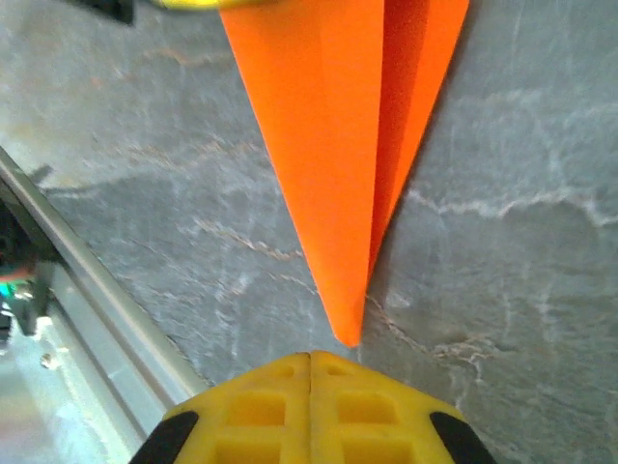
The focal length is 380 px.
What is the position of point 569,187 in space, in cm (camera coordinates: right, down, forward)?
(4.9, -0.8, 7.1)

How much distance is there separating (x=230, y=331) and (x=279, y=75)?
87 mm

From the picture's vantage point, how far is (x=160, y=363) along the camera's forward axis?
16.3 centimetres

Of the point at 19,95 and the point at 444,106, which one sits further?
the point at 19,95

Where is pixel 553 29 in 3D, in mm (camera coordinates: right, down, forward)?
(47, -39, 72)

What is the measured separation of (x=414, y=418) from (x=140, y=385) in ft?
0.512

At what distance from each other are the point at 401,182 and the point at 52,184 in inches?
9.76

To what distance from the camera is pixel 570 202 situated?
7.1cm

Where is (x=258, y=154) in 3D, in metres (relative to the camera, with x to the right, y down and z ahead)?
(-0.018, -0.024, 0.124)

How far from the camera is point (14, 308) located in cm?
27.2

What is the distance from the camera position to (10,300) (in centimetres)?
27.7

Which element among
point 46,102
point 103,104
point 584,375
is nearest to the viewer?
point 584,375

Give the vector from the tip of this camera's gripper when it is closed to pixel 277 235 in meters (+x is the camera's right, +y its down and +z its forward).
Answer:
(-0.011, -0.033, 0.026)

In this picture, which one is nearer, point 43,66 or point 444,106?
point 444,106

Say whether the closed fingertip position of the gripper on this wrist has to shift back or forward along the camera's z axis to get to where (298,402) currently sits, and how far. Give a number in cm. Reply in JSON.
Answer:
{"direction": "back", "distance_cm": 2.6}

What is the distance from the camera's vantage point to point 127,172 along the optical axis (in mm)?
180

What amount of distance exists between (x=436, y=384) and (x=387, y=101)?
0.221 feet

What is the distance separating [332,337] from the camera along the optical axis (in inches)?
4.19

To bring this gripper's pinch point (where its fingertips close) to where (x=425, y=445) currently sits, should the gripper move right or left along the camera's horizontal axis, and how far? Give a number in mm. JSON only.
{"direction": "right", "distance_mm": 16}

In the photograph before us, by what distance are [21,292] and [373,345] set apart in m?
0.272

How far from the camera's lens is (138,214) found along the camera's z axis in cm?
17.4

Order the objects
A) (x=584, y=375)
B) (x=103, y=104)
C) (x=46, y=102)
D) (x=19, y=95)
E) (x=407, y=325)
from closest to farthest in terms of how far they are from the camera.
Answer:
(x=584, y=375) → (x=407, y=325) → (x=103, y=104) → (x=46, y=102) → (x=19, y=95)

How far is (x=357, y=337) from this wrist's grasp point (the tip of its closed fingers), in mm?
15

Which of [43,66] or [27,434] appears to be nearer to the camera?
[43,66]

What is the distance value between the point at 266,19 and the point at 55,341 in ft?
0.812

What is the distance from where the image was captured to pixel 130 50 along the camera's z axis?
0.578ft

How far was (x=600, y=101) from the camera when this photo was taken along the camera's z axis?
0.068 metres
